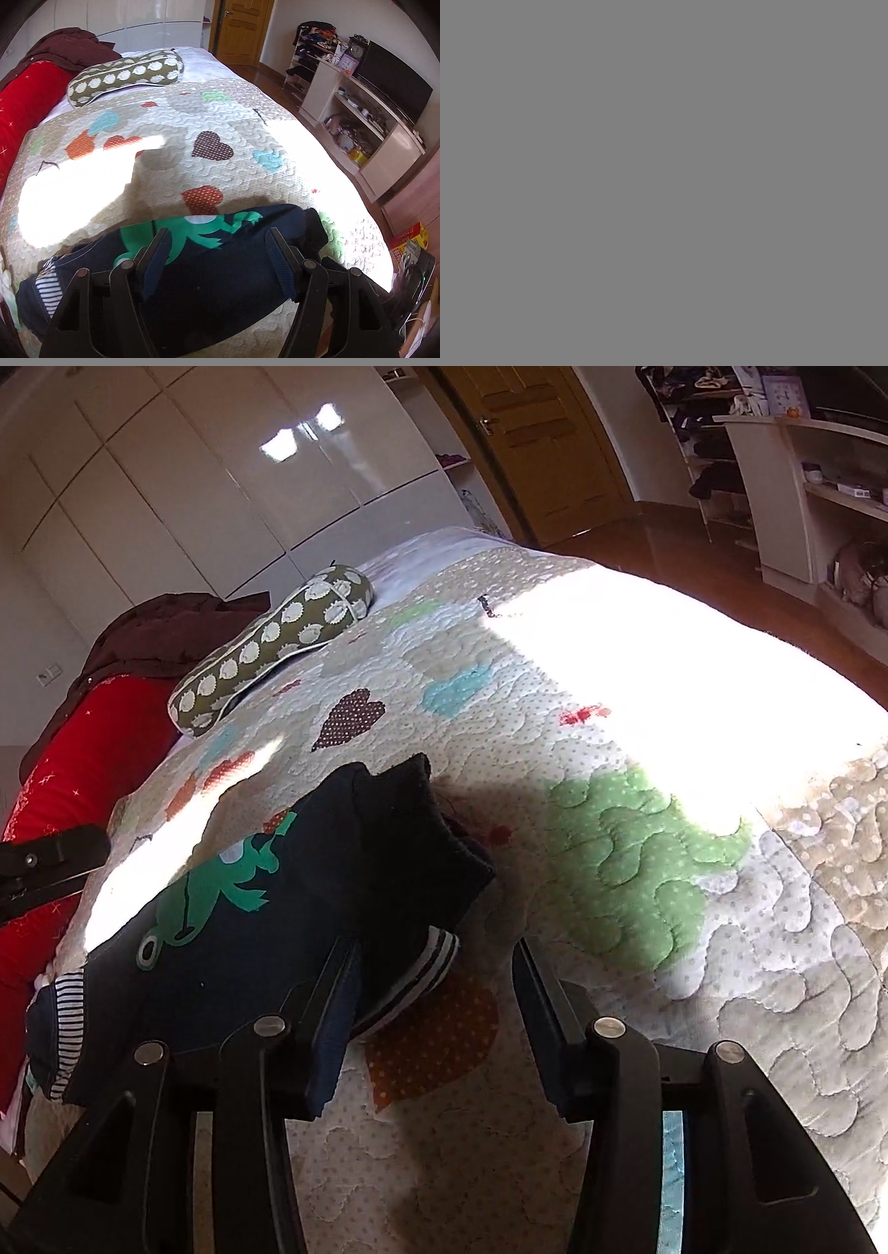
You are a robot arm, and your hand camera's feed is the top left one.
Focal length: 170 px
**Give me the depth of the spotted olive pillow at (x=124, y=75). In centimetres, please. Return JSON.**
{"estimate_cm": 37.3}

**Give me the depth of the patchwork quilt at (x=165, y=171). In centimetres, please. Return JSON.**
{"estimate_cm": 26.4}

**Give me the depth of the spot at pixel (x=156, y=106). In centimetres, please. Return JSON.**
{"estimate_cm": 36.5}

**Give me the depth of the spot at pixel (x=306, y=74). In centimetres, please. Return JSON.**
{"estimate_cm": 149.3}

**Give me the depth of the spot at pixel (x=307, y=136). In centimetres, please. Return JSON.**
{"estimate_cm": 36.2}

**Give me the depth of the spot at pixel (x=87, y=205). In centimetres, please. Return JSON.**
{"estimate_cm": 20.8}

